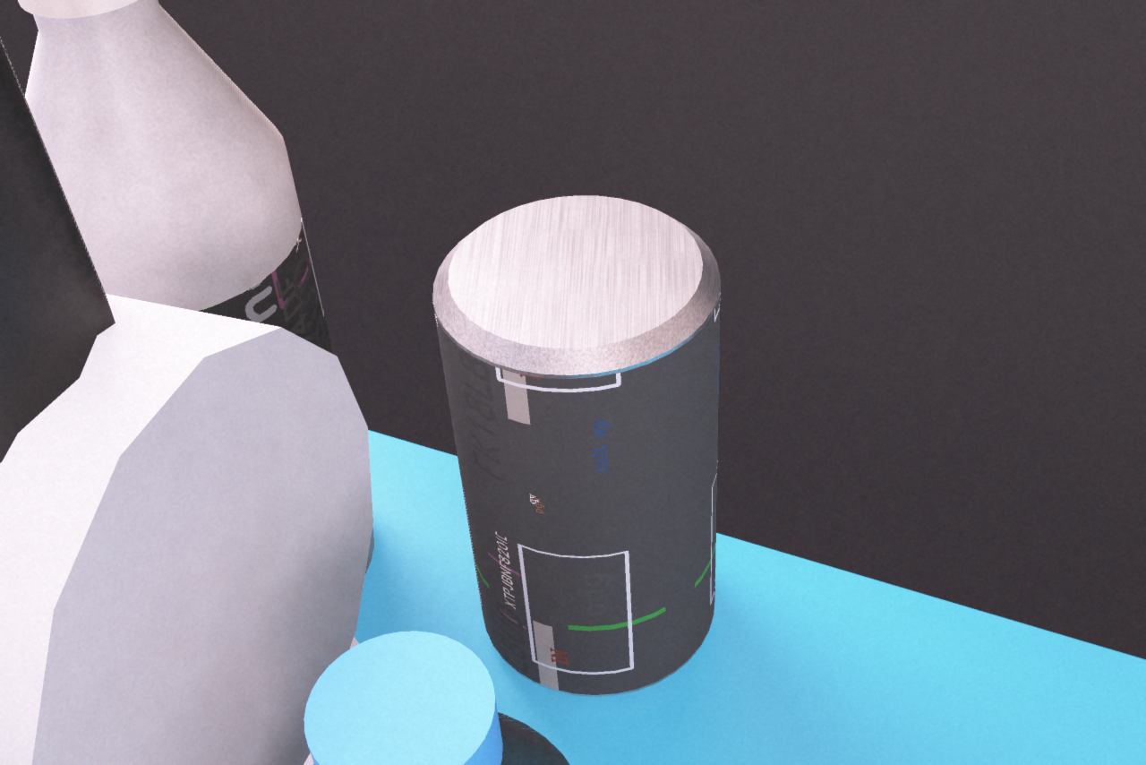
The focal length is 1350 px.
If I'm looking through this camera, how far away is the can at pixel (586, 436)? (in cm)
29.8 centimeters.
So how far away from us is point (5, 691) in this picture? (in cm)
19.4 centimeters.
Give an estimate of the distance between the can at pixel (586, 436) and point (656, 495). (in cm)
2.9 centimeters.
